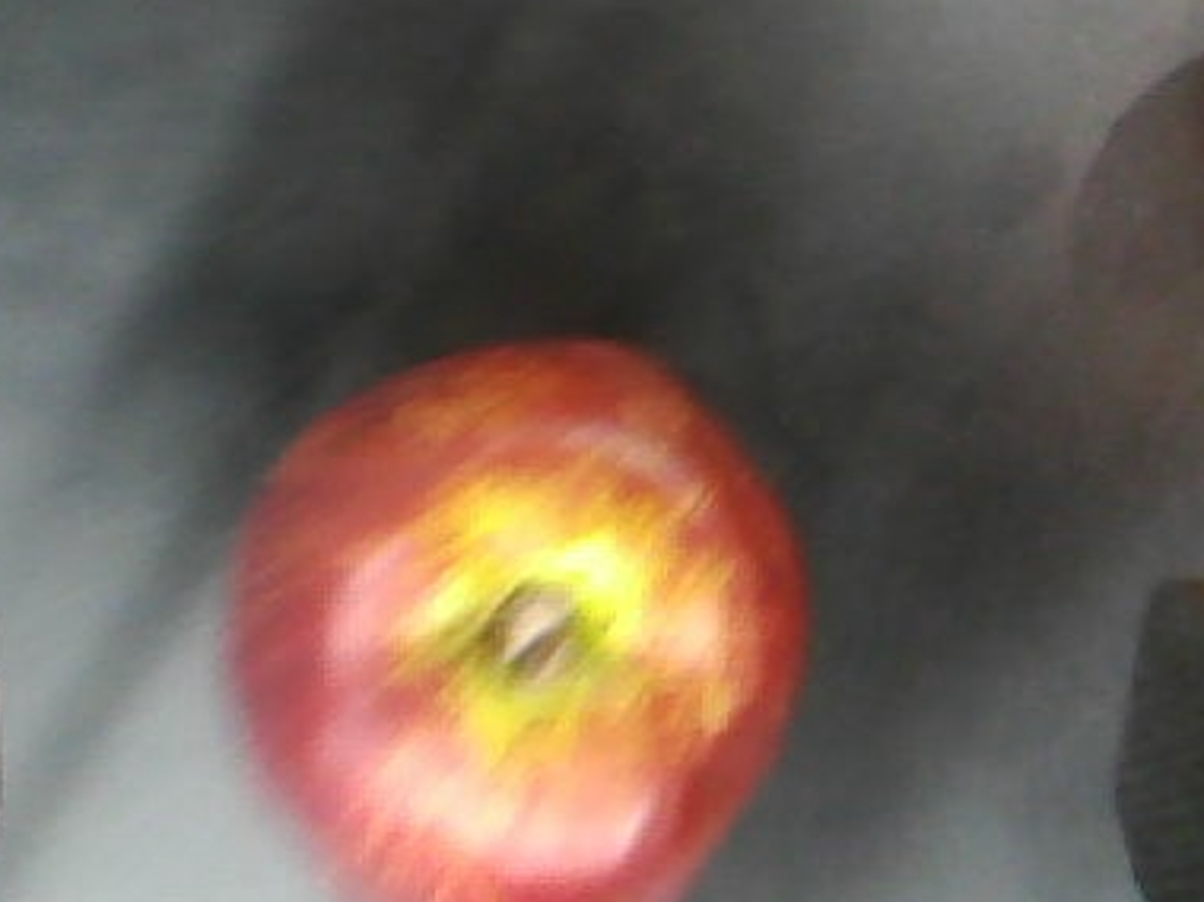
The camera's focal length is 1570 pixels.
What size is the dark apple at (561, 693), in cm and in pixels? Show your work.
True size: about 7.1 cm
Edges: (357, 402), (692, 880)
Size in the image = sqrt((692 - 357)^2 + (880 - 402)^2) = 584 px
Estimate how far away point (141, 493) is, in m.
0.242
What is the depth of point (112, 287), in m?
0.248
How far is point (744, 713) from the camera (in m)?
0.170
